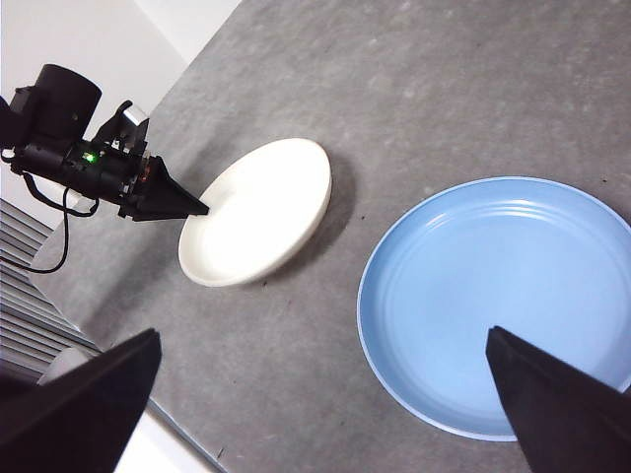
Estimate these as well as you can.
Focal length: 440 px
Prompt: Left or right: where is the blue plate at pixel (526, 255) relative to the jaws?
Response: right

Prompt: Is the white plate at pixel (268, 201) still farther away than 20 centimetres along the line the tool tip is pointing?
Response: Yes.

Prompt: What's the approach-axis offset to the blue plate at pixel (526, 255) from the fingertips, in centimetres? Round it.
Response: 20

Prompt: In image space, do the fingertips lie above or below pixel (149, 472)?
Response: Above.

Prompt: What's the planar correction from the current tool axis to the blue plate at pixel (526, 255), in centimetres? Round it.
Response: right: 15, down: 6

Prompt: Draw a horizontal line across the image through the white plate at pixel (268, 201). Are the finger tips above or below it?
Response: Below.

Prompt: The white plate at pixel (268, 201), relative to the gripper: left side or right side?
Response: left

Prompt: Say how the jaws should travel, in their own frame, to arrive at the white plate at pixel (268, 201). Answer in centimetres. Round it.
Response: left: 6, down: 8, forward: 38

